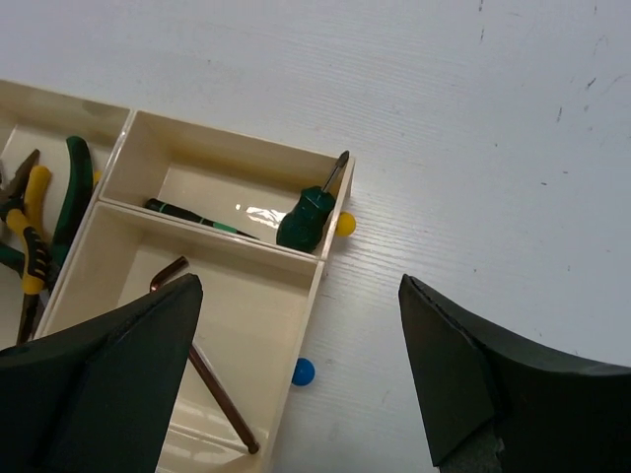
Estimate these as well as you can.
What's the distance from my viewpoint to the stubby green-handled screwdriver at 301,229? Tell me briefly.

The depth of the stubby green-handled screwdriver at 301,229 is 11.2 in.

